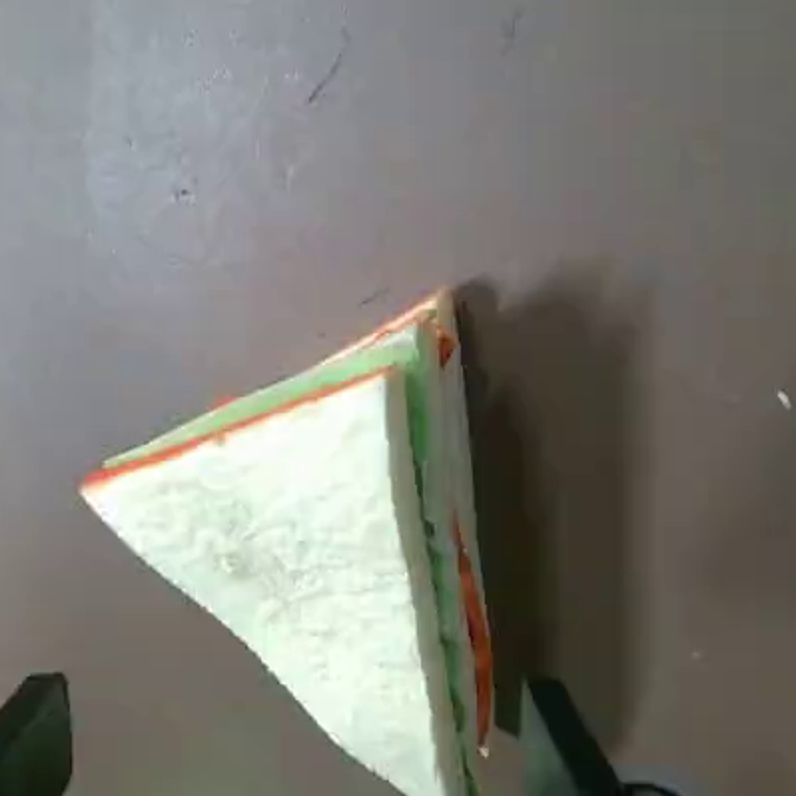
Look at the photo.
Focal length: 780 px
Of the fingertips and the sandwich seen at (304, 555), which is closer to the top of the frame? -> the sandwich seen at (304, 555)
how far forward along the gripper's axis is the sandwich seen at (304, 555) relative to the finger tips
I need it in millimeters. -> 42
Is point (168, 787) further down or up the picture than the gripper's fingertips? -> down
